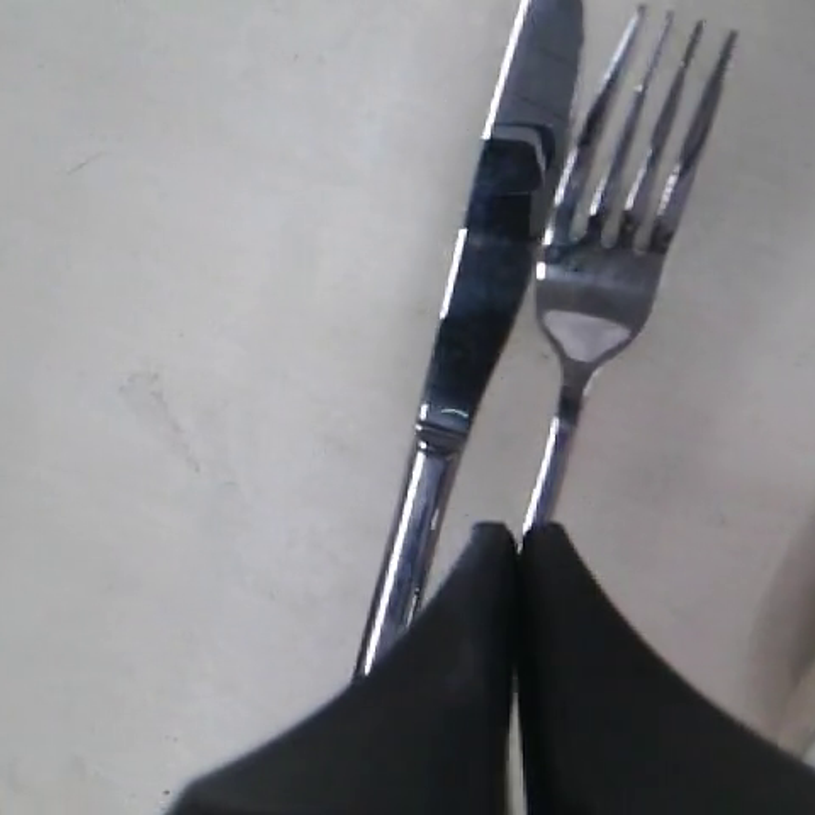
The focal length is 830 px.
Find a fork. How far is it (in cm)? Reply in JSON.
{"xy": [600, 270], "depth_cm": 17.3}
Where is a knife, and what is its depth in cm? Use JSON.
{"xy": [523, 140], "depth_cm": 16.7}
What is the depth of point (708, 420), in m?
0.181
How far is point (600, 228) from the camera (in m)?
0.171
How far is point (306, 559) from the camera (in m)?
0.192
